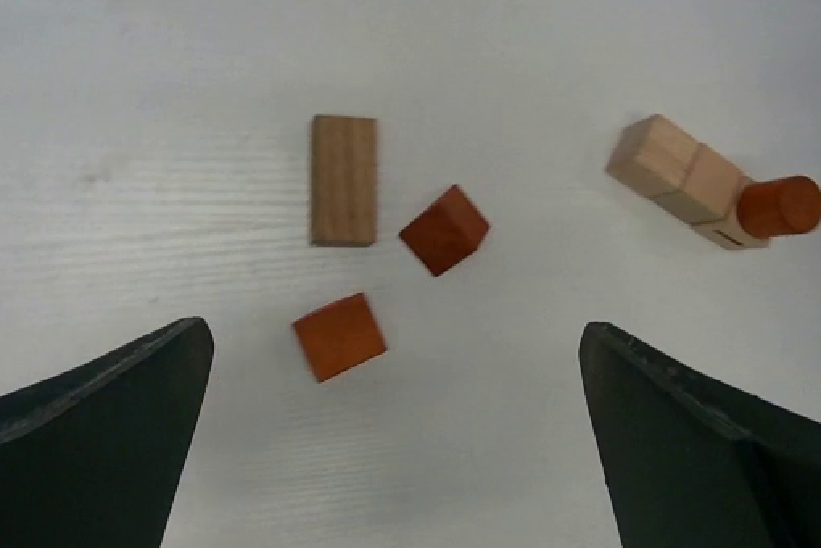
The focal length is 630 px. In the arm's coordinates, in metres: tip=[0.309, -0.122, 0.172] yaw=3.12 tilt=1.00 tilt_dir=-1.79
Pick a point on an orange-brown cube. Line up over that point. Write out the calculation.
Orange-brown cube: pixel (338, 336)
Spot straight below the gripper: (316, 324)
Error right in the image: about 0.010 m
Error up in the image: about -0.006 m
Image right, in the arm's axes = (cos(yaw), sin(yaw)) = (cos(3.12), sin(3.12)) = (-1.000, 0.022)
Image up, in the arm's axes = (-sin(yaw), cos(yaw)) = (-0.022, -1.000)
Move = error right * image right + error up * image up = 0.010 * (-1.000, 0.022) + (-0.006) * (-0.022, -1.000) = (-0.010, 0.006) m
New position = tip + move = (0.309, -0.122) + (-0.010, 0.006) = (0.299, -0.116) m
Distance to move = sqrt((-0.010)^2 + 0.006^2) = 0.012 m
Lined up before the move (within 0.02 m)? 0.012 < 0.02, so yes
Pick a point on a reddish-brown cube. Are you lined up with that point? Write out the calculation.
Reddish-brown cube: pixel (445, 231)
Spot straight below the gripper: (316, 324)
Error right in the image: about 0.061 m
Error up in the image: about 0.044 m
Image right, in the arm's axes = (cos(yaw), sin(yaw)) = (cos(3.12), sin(3.12)) = (-1.000, 0.022)
Image up, in the arm's axes = (-sin(yaw), cos(yaw)) = (-0.022, -1.000)
Move = error right * image right + error up * image up = 0.061 * (-1.000, 0.022) + 0.044 * (-0.022, -1.000) = (-0.062, -0.043) m
New position = tip + move = (0.309, -0.122) + (-0.062, -0.043) = (0.247, -0.165) m
Distance to move = sqrt((-0.062)^2 + (-0.043)^2) = 0.075 m
Lined up (within 0.02 m)? 0.075 >= 0.02, so no
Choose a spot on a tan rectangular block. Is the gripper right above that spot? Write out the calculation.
Tan rectangular block: pixel (345, 181)
Spot straight below the gripper: (316, 324)
Error right in the image: about 0.013 m
Error up in the image: about 0.065 m
Image right, in the arm's axes = (cos(yaw), sin(yaw)) = (cos(3.12), sin(3.12)) = (-1.000, 0.022)
Image up, in the arm's axes = (-sin(yaw), cos(yaw)) = (-0.022, -1.000)
Move = error right * image right + error up * image up = 0.013 * (-1.000, 0.022) + 0.065 * (-0.022, -1.000) = (-0.014, -0.065) m
New position = tip + move = (0.309, -0.122) + (-0.014, -0.065) = (0.295, -0.187) m
Distance to move = sqrt((-0.014)^2 + (-0.065)^2) = 0.066 m
Lined up (within 0.02 m)? 0.066 >= 0.02, so no
